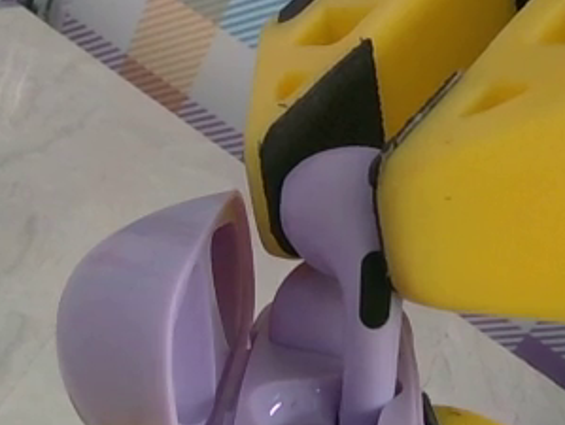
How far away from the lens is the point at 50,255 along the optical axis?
51.5 centimetres

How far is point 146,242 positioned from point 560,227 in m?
0.04

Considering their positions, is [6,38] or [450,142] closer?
[450,142]

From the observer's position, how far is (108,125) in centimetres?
67.4

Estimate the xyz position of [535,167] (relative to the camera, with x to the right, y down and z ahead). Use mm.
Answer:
(23, -4, 65)

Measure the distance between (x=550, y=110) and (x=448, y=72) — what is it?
41mm

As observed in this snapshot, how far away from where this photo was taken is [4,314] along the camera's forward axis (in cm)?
45.8

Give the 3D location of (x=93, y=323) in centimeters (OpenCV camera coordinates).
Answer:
(-1.7, 1.0, 6.9)

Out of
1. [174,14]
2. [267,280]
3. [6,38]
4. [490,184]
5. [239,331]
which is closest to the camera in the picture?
[490,184]

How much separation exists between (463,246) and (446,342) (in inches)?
23.40

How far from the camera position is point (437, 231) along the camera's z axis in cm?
6.8

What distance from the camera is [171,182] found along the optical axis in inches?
25.52

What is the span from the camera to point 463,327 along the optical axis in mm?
671

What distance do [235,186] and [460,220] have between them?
0.62 m

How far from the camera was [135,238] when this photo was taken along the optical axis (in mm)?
77

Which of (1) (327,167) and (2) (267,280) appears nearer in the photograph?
(1) (327,167)

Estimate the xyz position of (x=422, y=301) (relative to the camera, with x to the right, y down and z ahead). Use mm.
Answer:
(14, 9, 72)

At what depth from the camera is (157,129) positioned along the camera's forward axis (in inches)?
27.91

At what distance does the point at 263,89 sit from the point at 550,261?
42 millimetres

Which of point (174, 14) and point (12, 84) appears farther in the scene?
point (174, 14)

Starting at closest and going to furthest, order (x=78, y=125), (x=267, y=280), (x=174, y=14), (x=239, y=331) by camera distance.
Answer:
(x=239, y=331)
(x=267, y=280)
(x=78, y=125)
(x=174, y=14)

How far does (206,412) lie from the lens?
74 mm

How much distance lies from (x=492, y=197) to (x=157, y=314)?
0.03 meters
